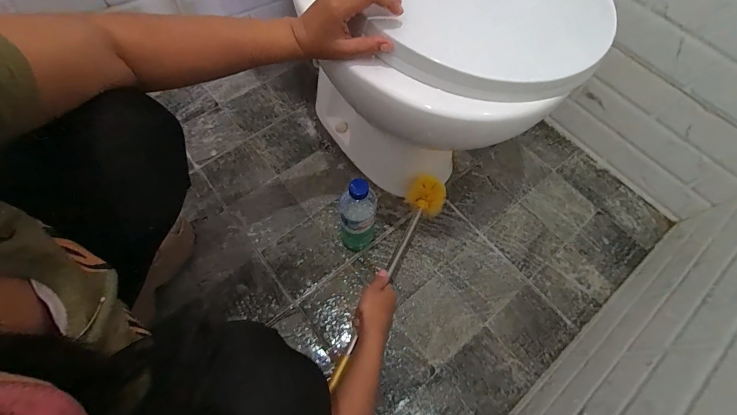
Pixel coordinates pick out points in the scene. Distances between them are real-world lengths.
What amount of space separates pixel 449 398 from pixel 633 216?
59.8cm

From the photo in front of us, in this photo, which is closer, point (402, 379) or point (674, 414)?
point (674, 414)

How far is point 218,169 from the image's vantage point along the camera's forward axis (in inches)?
31.76

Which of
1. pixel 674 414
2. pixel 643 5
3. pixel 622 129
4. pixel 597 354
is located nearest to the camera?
pixel 674 414

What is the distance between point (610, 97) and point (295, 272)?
0.78 metres

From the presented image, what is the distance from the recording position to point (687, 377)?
1.177 ft

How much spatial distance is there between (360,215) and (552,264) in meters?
0.44

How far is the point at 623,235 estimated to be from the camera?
77.0 centimetres

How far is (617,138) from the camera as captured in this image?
77.8 centimetres

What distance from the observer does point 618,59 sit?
0.69 m

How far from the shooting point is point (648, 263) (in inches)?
27.87

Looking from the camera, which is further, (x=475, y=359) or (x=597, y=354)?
(x=475, y=359)

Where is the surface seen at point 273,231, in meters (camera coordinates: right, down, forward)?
(-0.207, 0.053, 0.744)

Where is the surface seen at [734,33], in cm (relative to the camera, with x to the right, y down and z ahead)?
(59.0, -28.0, 55.0)

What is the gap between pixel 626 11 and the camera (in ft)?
2.08

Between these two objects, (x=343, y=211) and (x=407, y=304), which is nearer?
(x=343, y=211)

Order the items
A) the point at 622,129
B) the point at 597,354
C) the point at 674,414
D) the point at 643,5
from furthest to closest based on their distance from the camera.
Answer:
the point at 622,129, the point at 643,5, the point at 597,354, the point at 674,414

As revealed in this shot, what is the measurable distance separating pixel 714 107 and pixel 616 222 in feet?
0.91

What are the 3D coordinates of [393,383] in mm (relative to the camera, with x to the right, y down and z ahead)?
(45, 322, 625)

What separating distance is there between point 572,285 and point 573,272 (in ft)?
0.10

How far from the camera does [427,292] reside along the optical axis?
700mm

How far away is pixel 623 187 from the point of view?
2.708ft

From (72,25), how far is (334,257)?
536 millimetres
